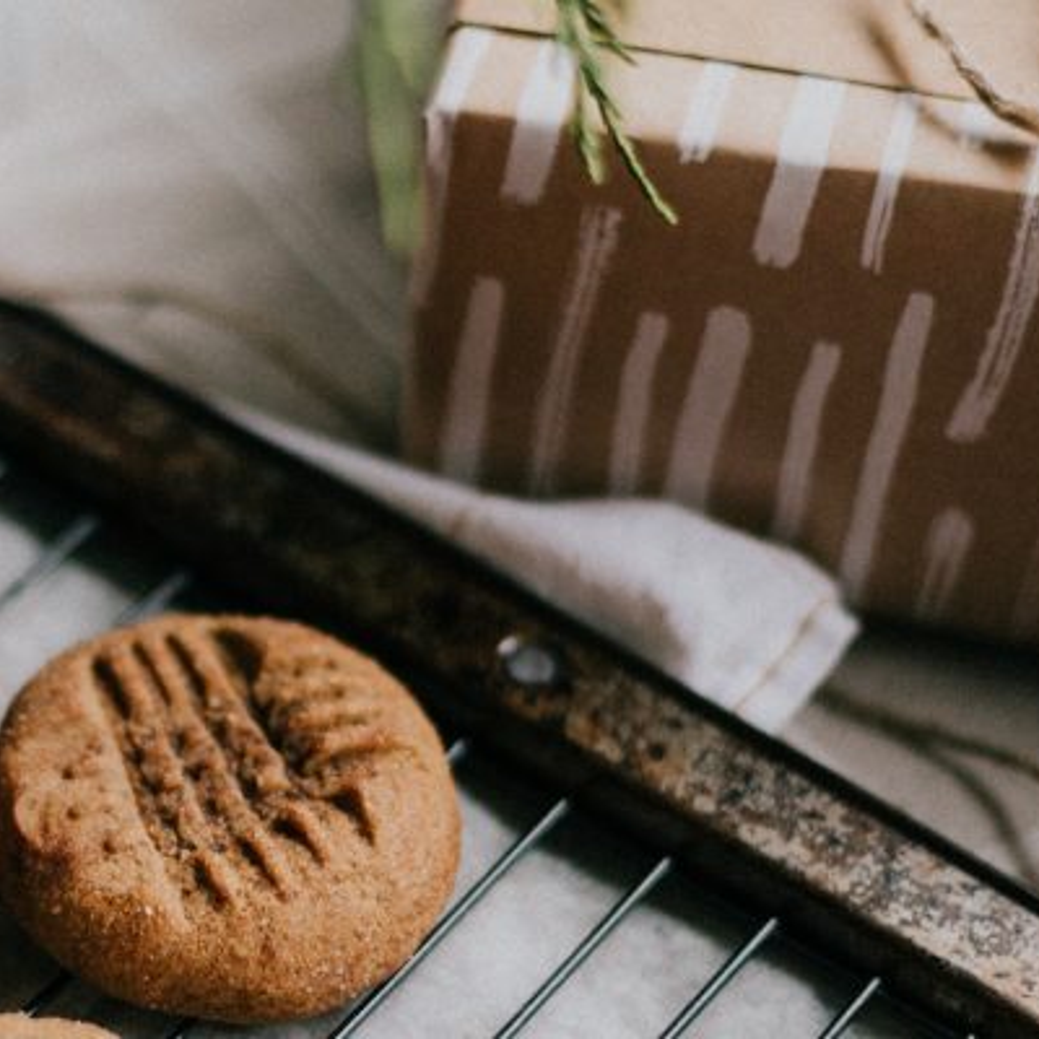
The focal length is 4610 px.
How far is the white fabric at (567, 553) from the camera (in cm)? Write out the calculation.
Endpoints: (228, 401), (782, 729)
True size ≈ 7.8 cm
Size in the image = √((782 - 228)² + (729 - 401)²) = 644 px
Distance = focal length × true size / size in the image = 4610 × 7.8 / 644 = 55.8 cm
